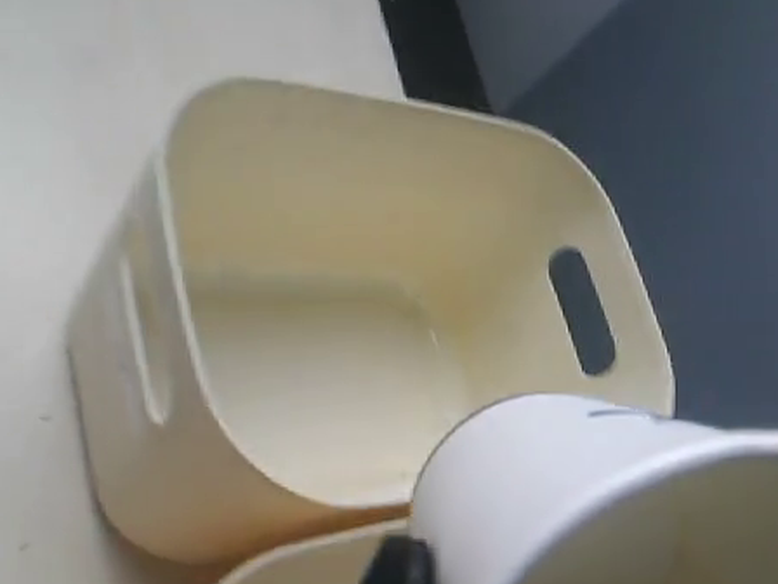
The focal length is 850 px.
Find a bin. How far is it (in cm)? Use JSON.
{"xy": [334, 273], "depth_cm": 48.5}
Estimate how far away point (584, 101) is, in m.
0.820
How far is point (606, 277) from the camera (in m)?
0.433
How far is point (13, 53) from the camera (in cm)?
43.0
